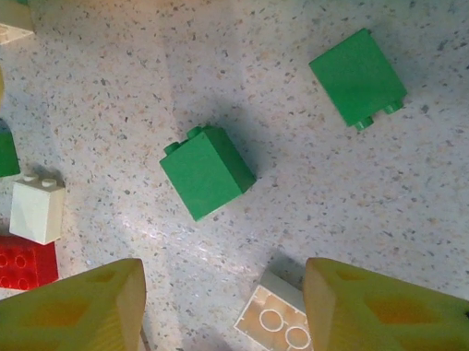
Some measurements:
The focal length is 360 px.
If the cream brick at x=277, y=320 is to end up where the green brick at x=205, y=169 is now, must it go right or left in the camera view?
left
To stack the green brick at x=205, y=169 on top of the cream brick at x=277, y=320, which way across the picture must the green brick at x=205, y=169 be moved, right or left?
right
